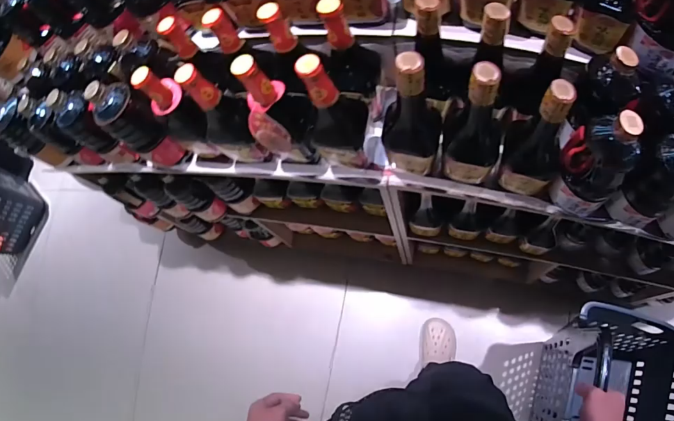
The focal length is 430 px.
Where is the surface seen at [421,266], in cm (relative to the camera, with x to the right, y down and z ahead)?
(27.4, 17.8, 137.5)

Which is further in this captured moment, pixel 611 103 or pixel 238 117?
pixel 238 117

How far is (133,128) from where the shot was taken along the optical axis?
0.689 meters

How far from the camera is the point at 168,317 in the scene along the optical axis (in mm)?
1619

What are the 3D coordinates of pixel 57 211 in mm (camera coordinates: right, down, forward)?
(-1508, -58, 1998)

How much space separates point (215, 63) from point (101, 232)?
149.5 centimetres

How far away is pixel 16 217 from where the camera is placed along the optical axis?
1792 millimetres

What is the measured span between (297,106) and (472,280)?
3.126 ft

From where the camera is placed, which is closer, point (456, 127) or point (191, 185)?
point (456, 127)

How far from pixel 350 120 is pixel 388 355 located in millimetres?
1057

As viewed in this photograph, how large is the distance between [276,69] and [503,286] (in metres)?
1.015

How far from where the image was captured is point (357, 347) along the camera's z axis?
146.3 cm

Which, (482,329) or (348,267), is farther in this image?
(348,267)

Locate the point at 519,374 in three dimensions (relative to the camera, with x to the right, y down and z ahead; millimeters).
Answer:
(624, 524, 1280)

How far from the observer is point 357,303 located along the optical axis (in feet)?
4.834

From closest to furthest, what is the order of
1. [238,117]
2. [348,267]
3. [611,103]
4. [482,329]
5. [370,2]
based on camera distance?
[611,103], [370,2], [238,117], [482,329], [348,267]

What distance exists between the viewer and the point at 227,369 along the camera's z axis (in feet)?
5.016

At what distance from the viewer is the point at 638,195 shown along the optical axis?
1.726 feet

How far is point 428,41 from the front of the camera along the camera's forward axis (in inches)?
21.69

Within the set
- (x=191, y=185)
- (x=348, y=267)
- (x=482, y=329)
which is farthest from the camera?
(x=348, y=267)

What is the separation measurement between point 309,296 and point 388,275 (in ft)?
0.976

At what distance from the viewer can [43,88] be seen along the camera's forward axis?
75.9 cm

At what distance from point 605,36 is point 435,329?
105.1 cm
